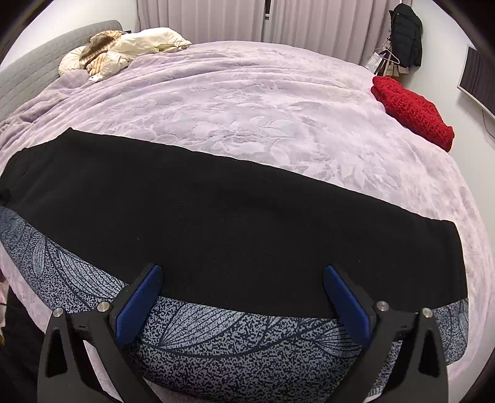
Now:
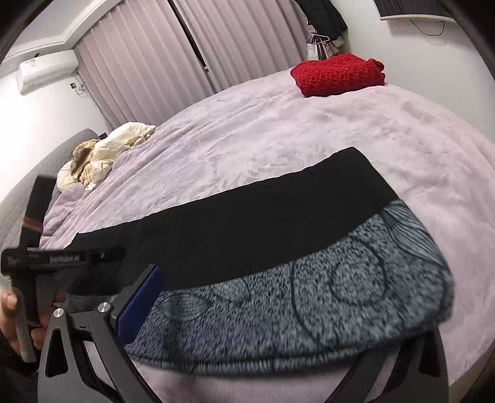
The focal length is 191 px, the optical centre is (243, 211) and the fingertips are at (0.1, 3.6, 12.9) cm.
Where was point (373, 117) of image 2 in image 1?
[446, 186]
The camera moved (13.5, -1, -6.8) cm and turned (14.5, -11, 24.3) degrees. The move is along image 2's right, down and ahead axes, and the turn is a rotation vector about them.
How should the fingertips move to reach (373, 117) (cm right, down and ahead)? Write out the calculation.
Match in image 1: (446, 186)
Lens distortion: too large to triangulate
Depth ≈ 20.1 cm
Right of the camera ≈ 18.5 cm
Down from the camera ≈ -13.3 cm
From the fingertips = (right, down, depth) - fingertips = (18.5, -13.3, 20.1) - (0.1, 3.6, 12.9) = (18.4, -16.9, 7.2) cm
Between the fingers? no
